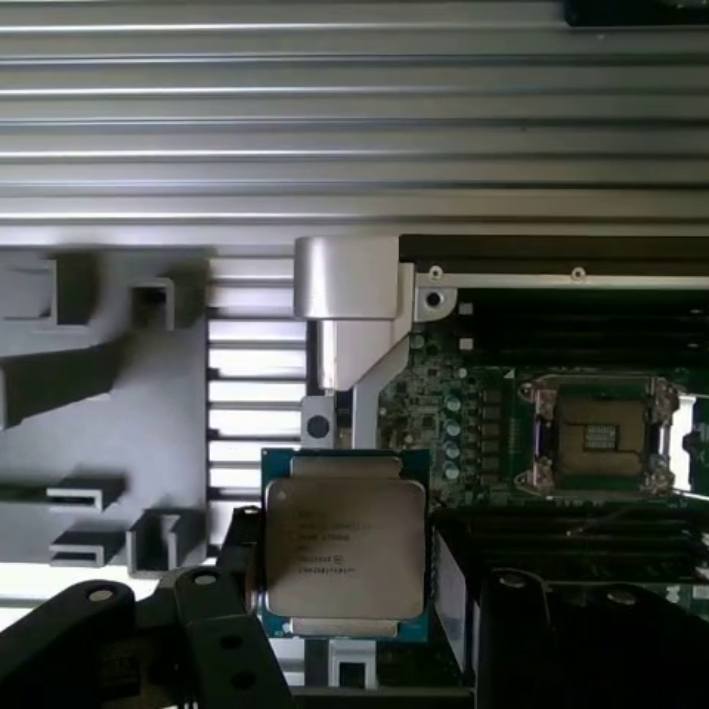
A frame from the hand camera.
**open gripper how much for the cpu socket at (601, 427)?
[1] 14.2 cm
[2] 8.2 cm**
2

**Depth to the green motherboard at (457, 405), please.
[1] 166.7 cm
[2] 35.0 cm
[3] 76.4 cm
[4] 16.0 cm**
2

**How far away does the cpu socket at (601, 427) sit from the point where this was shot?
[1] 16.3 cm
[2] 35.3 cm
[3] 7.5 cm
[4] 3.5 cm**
2

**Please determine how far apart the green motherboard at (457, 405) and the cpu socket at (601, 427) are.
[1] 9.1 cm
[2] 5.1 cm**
1

